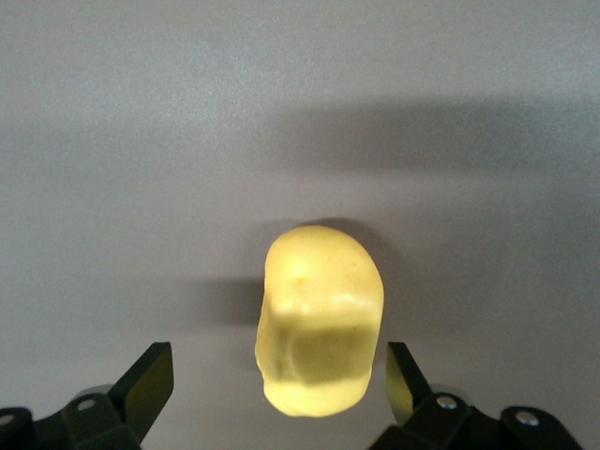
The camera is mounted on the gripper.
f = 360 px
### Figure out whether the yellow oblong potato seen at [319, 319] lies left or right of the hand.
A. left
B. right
B. right

